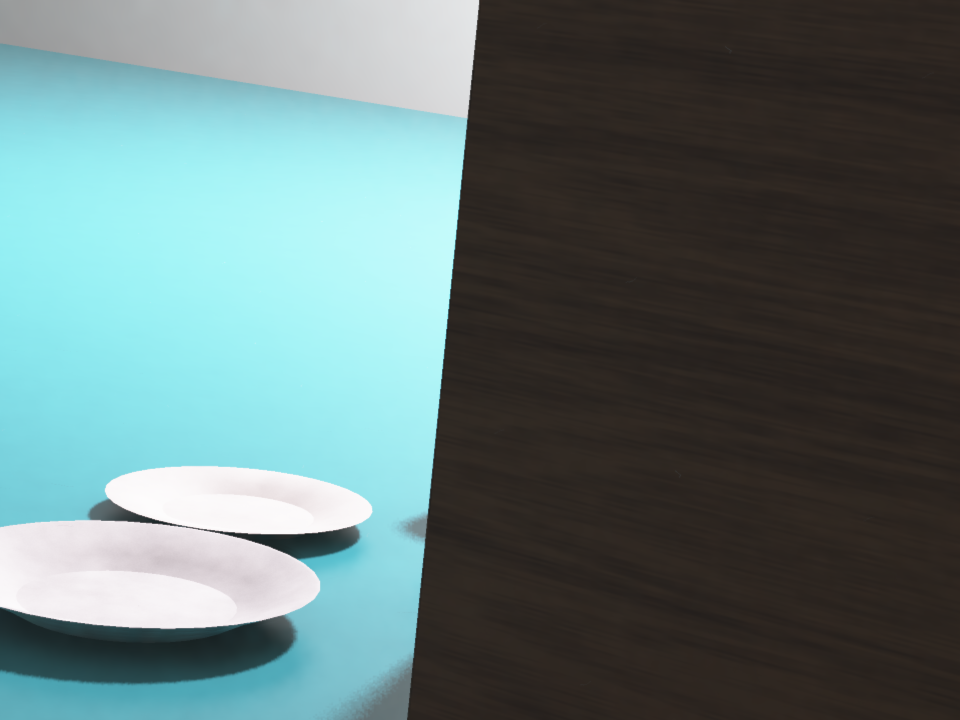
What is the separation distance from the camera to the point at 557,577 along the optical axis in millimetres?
1165

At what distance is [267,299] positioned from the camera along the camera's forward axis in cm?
272.4

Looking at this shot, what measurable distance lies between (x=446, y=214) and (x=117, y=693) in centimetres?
235.3

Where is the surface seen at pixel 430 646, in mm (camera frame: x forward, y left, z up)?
(1210, 25, -142)

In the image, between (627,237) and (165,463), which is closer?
(627,237)

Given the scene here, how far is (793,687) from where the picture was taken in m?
1.100

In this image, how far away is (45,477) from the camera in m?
1.818

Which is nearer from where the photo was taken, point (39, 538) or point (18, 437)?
point (39, 538)

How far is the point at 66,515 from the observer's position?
1.716 metres

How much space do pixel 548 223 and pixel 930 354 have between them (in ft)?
0.655

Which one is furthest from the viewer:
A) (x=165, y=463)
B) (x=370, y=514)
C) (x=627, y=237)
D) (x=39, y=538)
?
(x=165, y=463)

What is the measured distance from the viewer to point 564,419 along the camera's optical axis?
1154 millimetres

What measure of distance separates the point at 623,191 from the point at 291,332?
1433 millimetres

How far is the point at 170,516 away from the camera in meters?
1.727

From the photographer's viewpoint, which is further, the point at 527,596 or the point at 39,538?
the point at 39,538

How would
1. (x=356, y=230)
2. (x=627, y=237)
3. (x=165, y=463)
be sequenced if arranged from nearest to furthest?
(x=627, y=237), (x=165, y=463), (x=356, y=230)

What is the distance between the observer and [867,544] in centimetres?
107.4

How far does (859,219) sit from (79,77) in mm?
4578

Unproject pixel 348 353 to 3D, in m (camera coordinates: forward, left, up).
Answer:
(2.447, 0.132, 0.007)

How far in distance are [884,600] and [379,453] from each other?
97.7 cm

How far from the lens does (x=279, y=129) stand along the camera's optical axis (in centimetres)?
473.6

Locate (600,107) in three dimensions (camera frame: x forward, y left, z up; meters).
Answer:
(1.127, -0.056, 0.117)

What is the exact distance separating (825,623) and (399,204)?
267.8 cm
